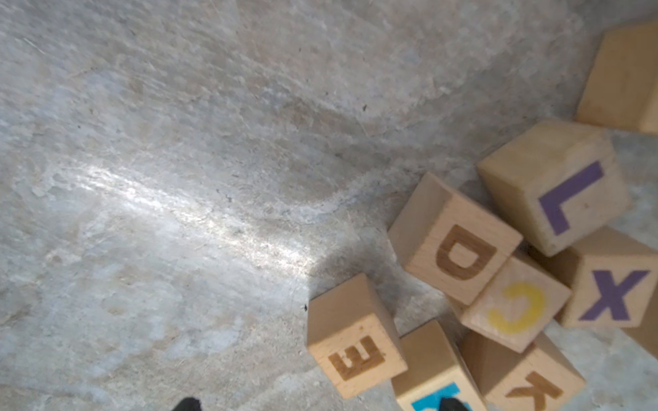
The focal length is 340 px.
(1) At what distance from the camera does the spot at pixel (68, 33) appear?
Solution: 0.120 m from the camera.
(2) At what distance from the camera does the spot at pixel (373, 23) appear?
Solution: 0.121 m from the camera.
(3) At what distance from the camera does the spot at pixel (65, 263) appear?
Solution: 0.147 m from the camera.
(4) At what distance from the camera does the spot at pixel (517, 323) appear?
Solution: 0.124 m from the camera.
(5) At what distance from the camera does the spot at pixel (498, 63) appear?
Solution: 0.126 m from the camera.
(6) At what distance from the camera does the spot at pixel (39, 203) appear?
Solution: 0.138 m from the camera.
